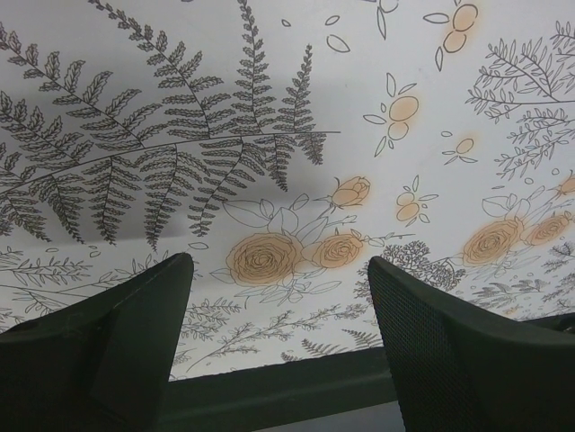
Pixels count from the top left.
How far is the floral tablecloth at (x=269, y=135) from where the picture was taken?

Around 140 millimeters

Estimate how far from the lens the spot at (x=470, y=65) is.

Around 138 millimeters

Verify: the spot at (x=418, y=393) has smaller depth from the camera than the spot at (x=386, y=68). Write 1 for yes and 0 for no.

1

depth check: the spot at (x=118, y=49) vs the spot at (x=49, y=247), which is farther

The spot at (x=49, y=247)

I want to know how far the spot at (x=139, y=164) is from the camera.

Around 135 millimeters

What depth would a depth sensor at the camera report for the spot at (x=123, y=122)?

Around 124 millimeters

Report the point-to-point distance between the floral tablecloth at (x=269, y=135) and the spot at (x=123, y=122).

Around 54 millimeters

